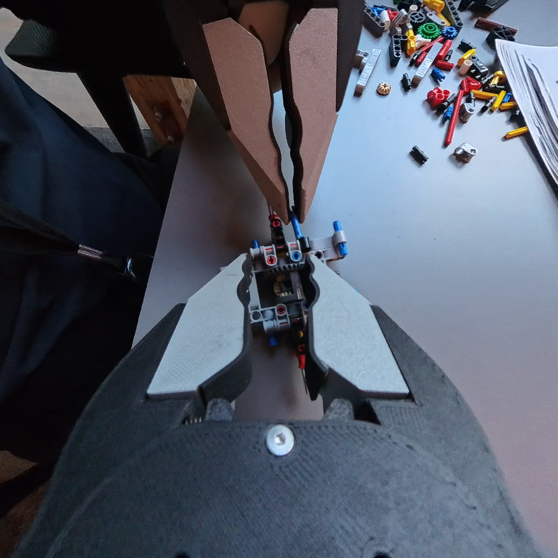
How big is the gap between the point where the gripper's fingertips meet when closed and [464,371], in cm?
14.3

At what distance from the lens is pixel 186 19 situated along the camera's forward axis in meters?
0.103

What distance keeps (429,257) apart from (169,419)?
7.47 inches

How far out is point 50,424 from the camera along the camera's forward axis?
0.222m

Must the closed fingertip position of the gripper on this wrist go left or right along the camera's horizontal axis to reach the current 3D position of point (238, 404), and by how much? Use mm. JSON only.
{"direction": "left", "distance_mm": 25}

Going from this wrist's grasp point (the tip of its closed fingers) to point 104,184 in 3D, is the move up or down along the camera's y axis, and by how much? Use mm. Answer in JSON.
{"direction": "up", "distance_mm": 72}

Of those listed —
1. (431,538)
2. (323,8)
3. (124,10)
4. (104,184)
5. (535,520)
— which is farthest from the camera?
(124,10)

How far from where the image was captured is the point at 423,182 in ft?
0.635

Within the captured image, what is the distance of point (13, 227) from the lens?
140 mm

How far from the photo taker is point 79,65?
0.263m

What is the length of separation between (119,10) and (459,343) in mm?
427

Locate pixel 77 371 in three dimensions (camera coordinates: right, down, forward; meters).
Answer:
(-0.170, 0.078, 0.197)

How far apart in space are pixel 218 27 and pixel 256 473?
16.4 centimetres

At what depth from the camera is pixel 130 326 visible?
0.738ft

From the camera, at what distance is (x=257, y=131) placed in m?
0.126

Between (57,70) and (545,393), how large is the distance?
1.780 feet

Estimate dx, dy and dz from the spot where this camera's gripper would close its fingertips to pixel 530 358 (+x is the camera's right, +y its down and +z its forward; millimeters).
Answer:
(166, 66, 2)

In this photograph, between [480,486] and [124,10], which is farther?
[124,10]

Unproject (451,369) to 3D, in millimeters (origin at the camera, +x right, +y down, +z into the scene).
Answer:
(113, 59, 154)

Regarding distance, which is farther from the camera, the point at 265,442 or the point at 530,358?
the point at 530,358

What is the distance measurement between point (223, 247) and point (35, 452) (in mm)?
287

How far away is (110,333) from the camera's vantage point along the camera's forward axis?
0.209 meters

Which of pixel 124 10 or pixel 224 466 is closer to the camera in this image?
pixel 224 466

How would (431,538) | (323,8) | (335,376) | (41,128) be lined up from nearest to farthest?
(431,538), (335,376), (323,8), (41,128)

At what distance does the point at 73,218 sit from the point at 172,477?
21.0cm

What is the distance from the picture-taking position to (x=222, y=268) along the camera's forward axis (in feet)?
0.555

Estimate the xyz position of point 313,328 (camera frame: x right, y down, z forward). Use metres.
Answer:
(0.012, 0.018, 0.083)
